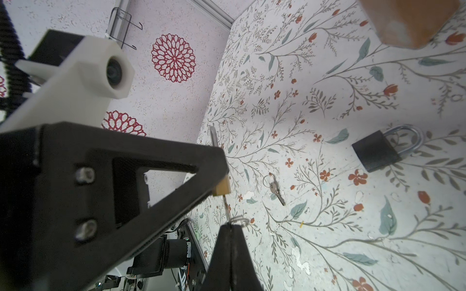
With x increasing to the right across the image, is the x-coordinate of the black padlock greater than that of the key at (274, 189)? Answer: yes
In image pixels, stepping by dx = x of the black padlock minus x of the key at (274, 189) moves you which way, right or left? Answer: right
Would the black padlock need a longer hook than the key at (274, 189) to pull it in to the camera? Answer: no
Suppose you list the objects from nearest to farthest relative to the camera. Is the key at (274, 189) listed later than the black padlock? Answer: yes
